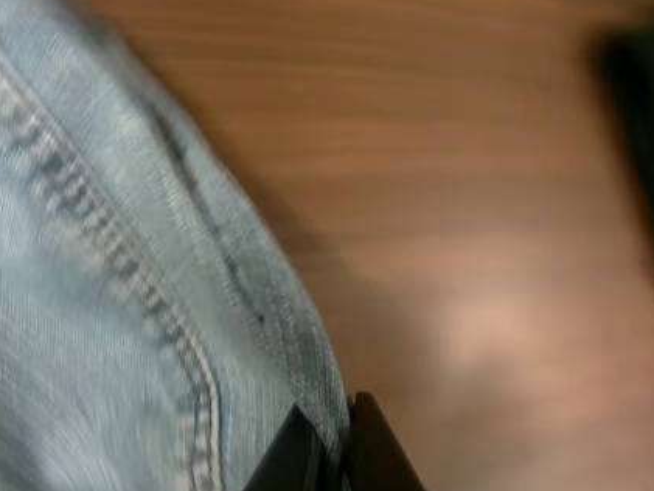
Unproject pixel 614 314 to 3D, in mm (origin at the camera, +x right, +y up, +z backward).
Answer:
(244, -59, -420)

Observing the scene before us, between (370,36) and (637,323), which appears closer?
(370,36)

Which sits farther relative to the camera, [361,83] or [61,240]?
[361,83]

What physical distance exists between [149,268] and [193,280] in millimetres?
25

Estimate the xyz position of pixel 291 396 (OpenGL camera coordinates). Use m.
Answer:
(-0.022, -0.092, -0.308)

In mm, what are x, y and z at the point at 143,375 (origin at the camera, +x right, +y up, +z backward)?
(-100, -71, -278)

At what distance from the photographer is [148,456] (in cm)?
27.0

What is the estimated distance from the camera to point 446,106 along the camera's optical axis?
0.40m

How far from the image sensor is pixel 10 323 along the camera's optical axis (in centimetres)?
25.9

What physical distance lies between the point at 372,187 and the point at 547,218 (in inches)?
6.42

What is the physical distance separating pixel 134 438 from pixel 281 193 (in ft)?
0.55

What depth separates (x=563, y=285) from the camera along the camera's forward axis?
1.330 feet

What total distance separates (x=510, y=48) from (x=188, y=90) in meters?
0.29

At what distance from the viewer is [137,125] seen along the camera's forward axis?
0.30 metres

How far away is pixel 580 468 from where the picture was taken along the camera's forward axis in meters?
0.38

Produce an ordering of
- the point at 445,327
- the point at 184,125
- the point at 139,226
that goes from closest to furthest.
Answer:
the point at 139,226 < the point at 184,125 < the point at 445,327

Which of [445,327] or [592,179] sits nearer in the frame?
[445,327]

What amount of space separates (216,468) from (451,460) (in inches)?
6.14

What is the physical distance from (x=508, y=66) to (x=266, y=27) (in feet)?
0.71

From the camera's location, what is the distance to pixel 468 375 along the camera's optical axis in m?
0.35

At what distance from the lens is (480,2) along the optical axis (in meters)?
0.44

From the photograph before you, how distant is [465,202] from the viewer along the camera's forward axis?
0.39 metres

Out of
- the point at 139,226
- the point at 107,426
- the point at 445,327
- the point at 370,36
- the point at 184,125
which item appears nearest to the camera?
the point at 107,426
